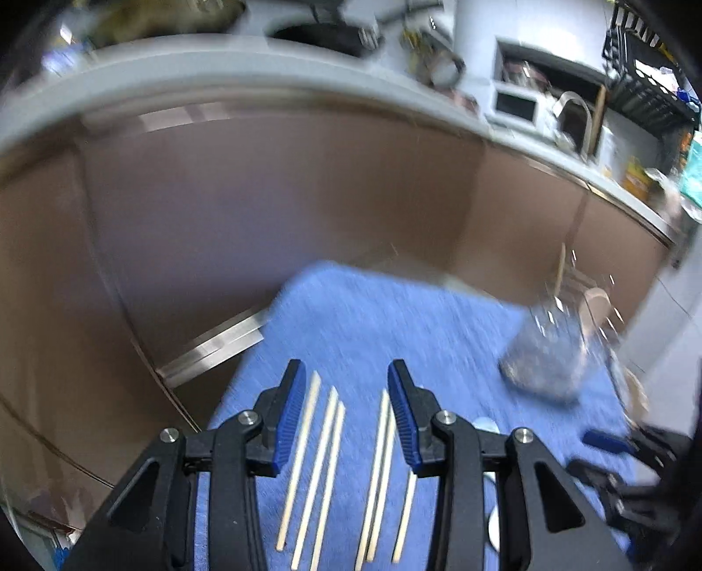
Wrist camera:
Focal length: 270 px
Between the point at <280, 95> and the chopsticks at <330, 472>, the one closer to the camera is the chopsticks at <330, 472>.
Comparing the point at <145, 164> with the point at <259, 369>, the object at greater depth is the point at <259, 369>.
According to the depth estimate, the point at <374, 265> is 0.63 m from the camera.
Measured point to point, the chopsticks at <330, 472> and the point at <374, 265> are 0.49 m apart.
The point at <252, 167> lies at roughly 0.28 m from the camera.
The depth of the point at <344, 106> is 0.32 m.
